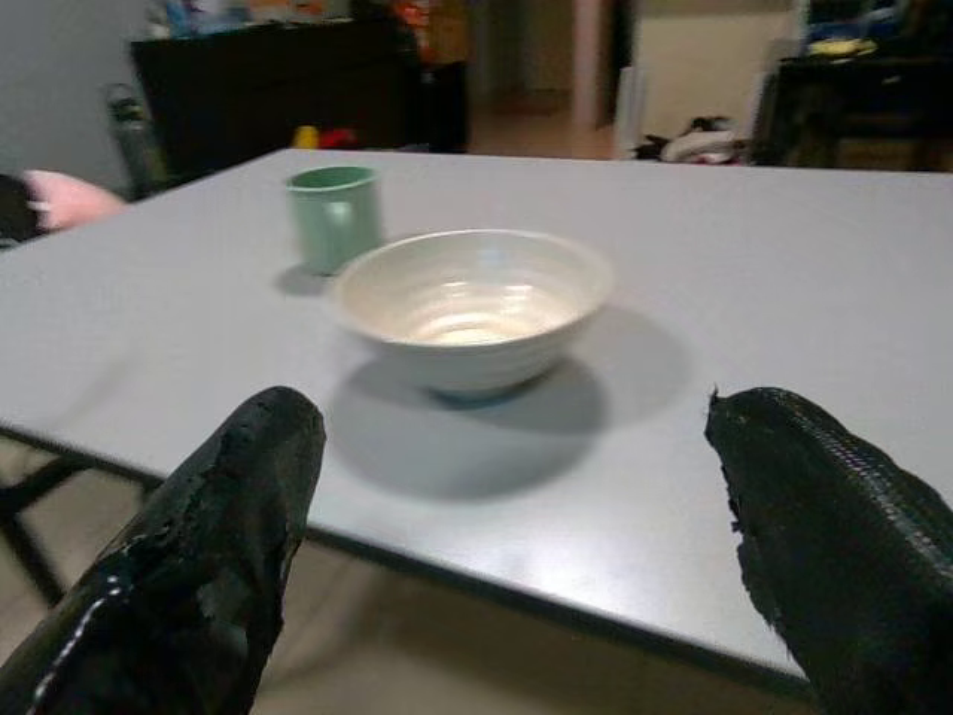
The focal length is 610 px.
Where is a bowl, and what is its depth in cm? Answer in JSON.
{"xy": [469, 301], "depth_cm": 39.3}
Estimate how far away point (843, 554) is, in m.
0.069
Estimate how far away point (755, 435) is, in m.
0.086
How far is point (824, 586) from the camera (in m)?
0.072
